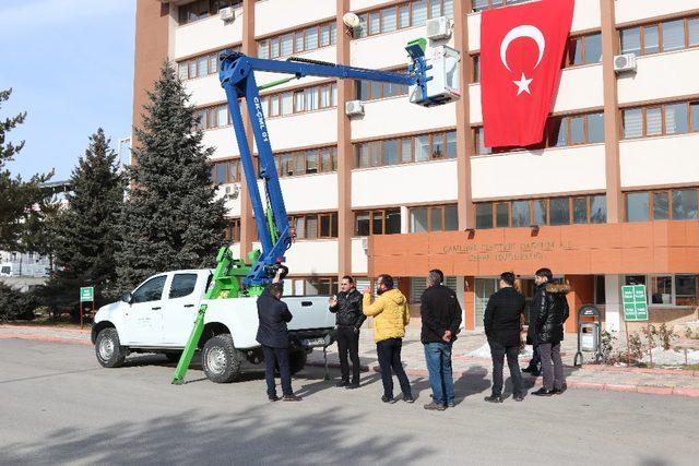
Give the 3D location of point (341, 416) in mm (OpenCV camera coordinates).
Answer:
(-102, 2276, 8938)

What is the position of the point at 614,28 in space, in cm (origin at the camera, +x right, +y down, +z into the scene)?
(969, -747, 2636)

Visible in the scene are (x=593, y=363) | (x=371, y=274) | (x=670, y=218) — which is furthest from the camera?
(x=371, y=274)

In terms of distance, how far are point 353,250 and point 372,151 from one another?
4.45m

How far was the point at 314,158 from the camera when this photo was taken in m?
33.2

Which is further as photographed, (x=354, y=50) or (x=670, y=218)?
(x=354, y=50)

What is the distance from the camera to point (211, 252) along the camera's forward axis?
27.3 m

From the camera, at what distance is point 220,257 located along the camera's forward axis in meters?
12.9

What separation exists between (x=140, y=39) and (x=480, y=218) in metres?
22.5

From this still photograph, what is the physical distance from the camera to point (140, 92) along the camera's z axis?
39406mm

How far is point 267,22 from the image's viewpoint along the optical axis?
35188mm

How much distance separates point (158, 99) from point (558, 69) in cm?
1534

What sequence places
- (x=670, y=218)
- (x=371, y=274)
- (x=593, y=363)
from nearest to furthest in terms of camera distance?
(x=593, y=363), (x=670, y=218), (x=371, y=274)

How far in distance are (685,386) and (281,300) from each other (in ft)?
21.2

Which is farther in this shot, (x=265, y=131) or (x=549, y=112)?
(x=549, y=112)

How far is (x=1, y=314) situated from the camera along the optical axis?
3262cm

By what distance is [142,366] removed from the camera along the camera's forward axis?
14719 mm

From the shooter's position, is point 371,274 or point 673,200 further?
point 371,274

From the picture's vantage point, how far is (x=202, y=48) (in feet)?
123

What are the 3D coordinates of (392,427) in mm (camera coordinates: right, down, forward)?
(491, 2213, 8203)

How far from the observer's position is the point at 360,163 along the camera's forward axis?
105ft

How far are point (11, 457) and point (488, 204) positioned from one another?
78.0ft

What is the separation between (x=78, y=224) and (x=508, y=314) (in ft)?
82.0
